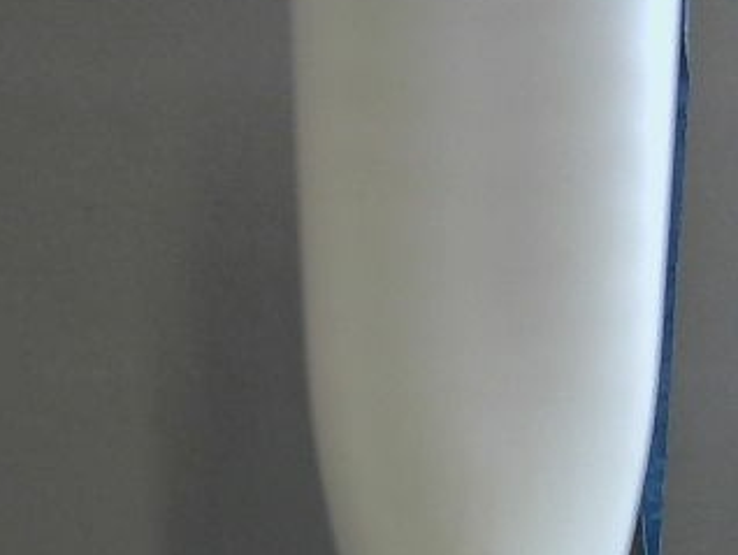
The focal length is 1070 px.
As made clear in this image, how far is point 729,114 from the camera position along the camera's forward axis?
0.309m

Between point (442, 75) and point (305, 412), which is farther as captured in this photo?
point (305, 412)

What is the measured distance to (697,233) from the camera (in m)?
0.311

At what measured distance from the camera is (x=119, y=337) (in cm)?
30.8

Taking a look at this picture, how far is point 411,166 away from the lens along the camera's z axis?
0.148m

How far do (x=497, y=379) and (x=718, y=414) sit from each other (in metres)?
0.193

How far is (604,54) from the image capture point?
6.06 inches

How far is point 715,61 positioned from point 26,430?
0.732ft

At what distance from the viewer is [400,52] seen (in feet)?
0.492

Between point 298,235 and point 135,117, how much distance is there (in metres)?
0.056

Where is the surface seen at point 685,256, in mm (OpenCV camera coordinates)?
(91, -6, 311)

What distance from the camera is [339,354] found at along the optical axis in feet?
0.492

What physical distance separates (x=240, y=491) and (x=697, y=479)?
13.6 cm

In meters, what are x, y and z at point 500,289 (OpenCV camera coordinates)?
(0.018, 0.002, 0.145)

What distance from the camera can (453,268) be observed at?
145 millimetres

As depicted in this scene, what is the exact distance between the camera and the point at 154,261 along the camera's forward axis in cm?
30.7

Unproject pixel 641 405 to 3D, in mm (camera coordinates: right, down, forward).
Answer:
(39, 18, 152)

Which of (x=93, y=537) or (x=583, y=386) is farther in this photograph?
(x=93, y=537)

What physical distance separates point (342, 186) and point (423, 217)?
1.3 centimetres

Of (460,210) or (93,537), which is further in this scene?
(93,537)
